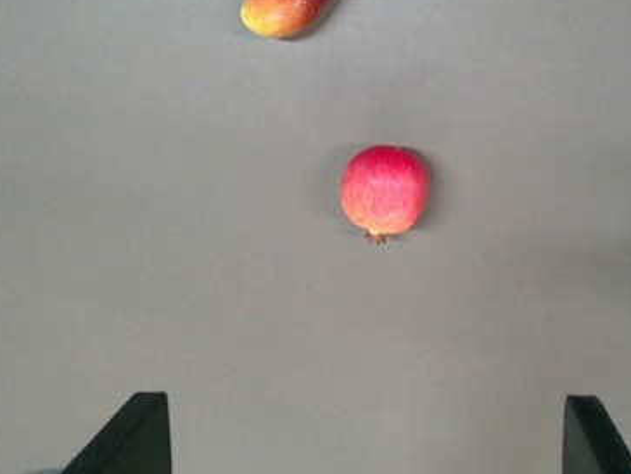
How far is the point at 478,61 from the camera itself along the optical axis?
575mm

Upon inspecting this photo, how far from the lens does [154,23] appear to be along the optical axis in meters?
0.65

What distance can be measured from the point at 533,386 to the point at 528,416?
0.03 m

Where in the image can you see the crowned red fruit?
(384, 191)

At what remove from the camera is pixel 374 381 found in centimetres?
68.8

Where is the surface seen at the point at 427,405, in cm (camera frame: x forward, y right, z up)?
(67.9, 11.4, -16.8)

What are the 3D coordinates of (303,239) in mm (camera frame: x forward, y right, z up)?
(668, -10, -2)

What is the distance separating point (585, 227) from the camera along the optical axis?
0.59m

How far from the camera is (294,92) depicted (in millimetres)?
630

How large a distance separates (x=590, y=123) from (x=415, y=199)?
171 mm

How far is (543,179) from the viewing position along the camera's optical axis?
587 millimetres

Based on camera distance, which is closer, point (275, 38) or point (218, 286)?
point (275, 38)

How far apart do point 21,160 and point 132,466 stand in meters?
0.65

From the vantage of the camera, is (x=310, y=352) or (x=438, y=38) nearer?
(x=438, y=38)

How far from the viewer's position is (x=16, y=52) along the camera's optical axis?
0.70m

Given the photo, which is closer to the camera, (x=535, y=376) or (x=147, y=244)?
(x=535, y=376)

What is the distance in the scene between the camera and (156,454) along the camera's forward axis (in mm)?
155

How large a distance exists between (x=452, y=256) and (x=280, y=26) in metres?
0.26
